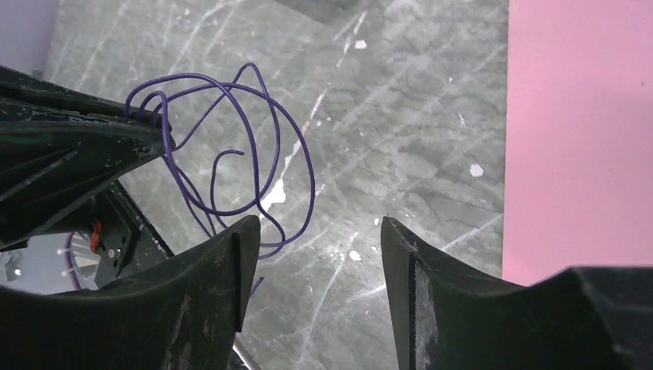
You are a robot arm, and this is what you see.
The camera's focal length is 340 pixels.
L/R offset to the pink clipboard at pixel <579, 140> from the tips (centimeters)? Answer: Maybe 12.5 centimeters to the right.
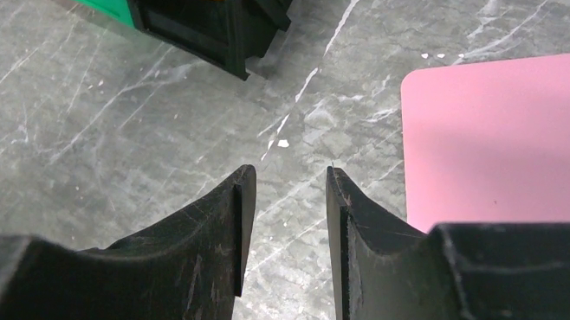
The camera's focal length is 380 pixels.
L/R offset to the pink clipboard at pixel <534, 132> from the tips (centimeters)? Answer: Maybe 14.9 centimeters to the right.
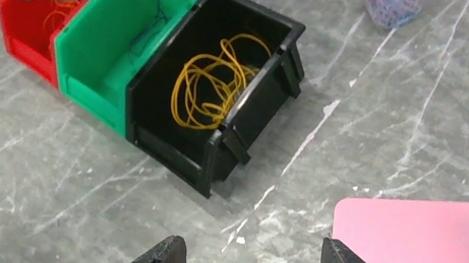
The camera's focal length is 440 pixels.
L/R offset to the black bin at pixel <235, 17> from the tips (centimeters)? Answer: Maybe 3.1 centimeters to the left.
